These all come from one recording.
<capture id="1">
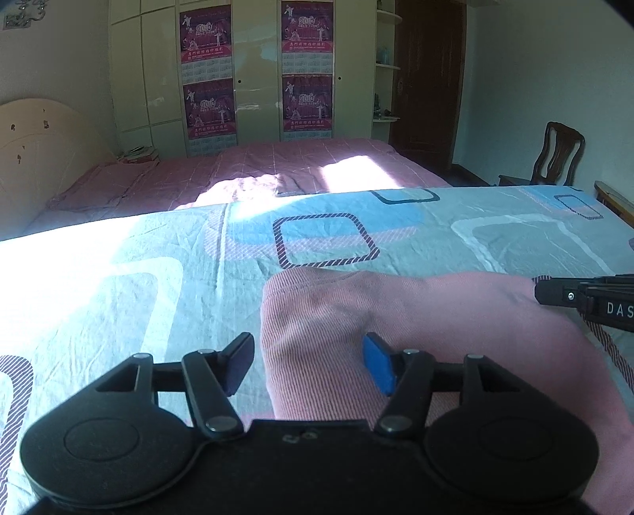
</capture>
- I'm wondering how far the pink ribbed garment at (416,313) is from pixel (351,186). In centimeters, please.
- Estimated: 89.3 centimetres.
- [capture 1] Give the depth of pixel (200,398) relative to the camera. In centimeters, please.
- Around 6.9 centimetres.
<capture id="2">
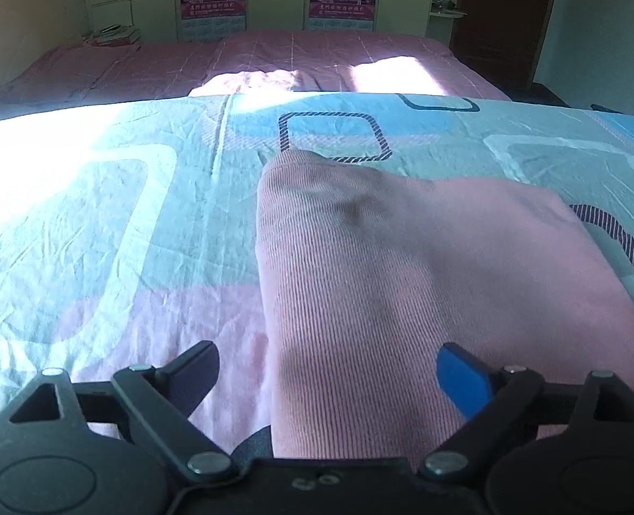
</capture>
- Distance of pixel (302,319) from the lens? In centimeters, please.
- Looks like 19.4 centimetres.
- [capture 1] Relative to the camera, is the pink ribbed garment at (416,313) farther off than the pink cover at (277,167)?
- No.
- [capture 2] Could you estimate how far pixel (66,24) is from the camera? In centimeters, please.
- That's 161.5 centimetres.
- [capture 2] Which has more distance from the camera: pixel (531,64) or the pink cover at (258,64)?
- My answer is pixel (531,64).
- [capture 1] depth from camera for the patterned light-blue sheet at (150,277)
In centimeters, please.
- The camera is 27.8 centimetres from the patterned light-blue sheet at (150,277).
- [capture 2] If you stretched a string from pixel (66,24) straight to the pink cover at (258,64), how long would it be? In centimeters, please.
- That's roughly 138.3 centimetres.
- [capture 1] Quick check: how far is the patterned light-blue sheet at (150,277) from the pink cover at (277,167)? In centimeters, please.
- Roughly 112.6 centimetres in a straight line.
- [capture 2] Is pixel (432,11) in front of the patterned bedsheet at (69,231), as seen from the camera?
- No.
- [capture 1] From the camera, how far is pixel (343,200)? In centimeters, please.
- The depth is 41.5 centimetres.
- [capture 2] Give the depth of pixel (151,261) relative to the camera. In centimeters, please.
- Estimated at 26.7 centimetres.
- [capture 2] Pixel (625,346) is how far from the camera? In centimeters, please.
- 18.4 centimetres from the camera.
